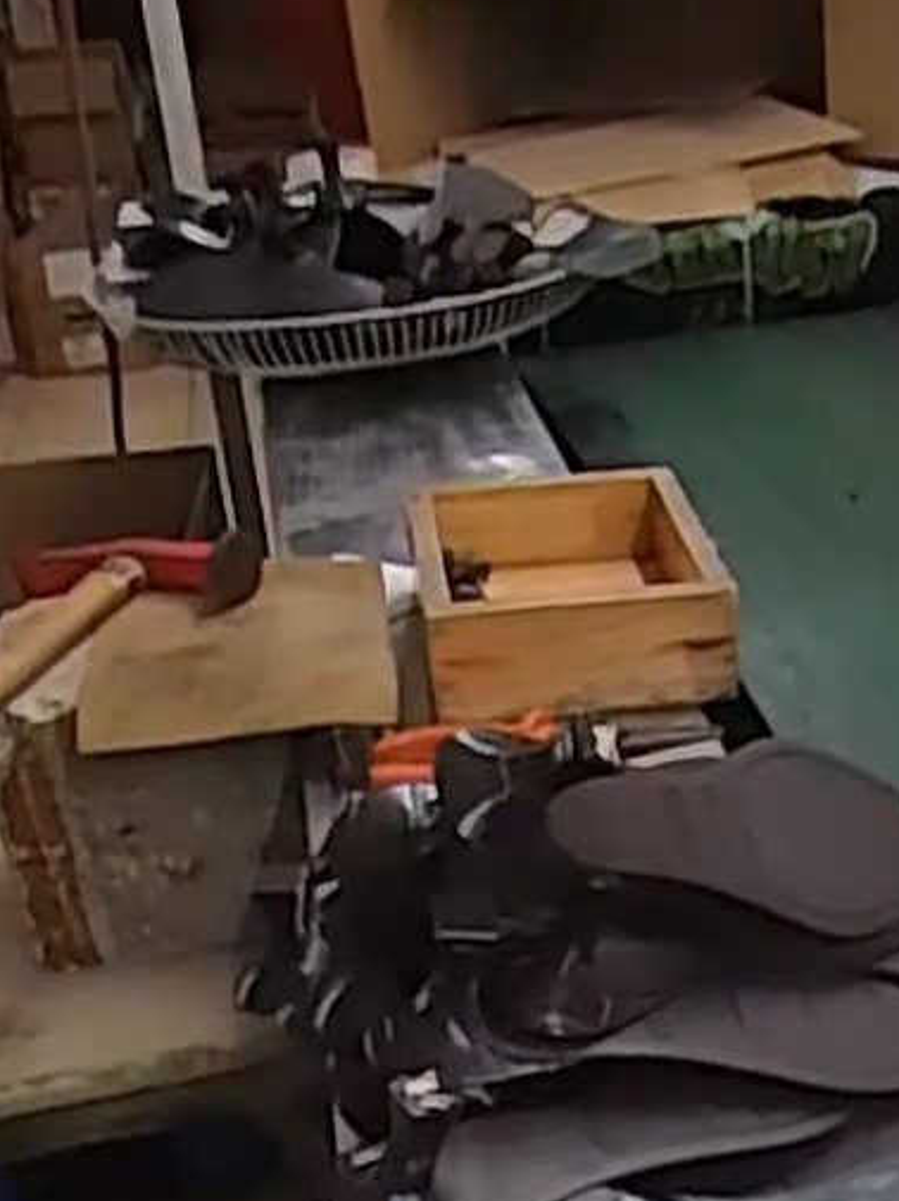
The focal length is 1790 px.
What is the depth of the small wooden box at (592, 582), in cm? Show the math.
Edge pixels: (418, 596), (738, 596)
Real span ≈ 16.4 cm
Apparent span = 738 - 418 = 320 px
Distance from the camera = focal length × real span / apparent span = 1790 × 16.4 / 320 = 91.7 cm
